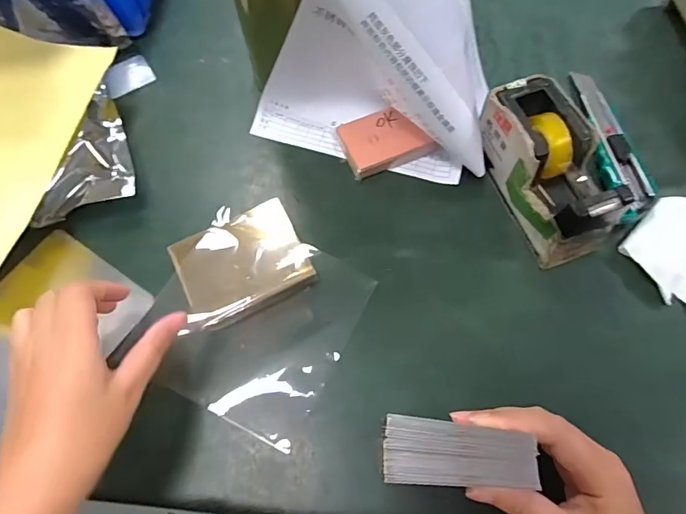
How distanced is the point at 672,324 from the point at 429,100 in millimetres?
262

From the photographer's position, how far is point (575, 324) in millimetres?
365

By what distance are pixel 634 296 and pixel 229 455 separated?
1.116ft

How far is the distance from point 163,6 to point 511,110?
42.2 centimetres

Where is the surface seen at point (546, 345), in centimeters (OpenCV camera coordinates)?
(16.2, 7.0, 36.7)

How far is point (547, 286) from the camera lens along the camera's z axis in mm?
384

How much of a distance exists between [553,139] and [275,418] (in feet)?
0.982

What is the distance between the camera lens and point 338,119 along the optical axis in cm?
46.1

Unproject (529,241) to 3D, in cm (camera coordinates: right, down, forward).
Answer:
(16.1, -1.4, 39.6)

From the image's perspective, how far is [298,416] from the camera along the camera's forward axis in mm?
349

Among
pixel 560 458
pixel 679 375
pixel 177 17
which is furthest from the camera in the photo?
pixel 177 17

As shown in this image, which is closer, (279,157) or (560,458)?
(560,458)

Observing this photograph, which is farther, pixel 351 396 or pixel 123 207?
pixel 123 207

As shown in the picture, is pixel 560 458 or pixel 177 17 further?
pixel 177 17

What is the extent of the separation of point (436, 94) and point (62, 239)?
0.356 meters

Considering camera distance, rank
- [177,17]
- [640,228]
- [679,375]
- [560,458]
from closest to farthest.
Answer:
[560,458], [679,375], [640,228], [177,17]

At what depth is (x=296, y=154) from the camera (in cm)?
44.6

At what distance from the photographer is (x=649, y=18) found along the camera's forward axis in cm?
49.1

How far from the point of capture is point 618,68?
0.465 meters

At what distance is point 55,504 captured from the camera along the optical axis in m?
0.242

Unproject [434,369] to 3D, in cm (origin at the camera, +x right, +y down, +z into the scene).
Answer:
(7.4, 9.1, 37.3)

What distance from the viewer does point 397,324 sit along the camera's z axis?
380 millimetres

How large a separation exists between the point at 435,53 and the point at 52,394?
345 mm
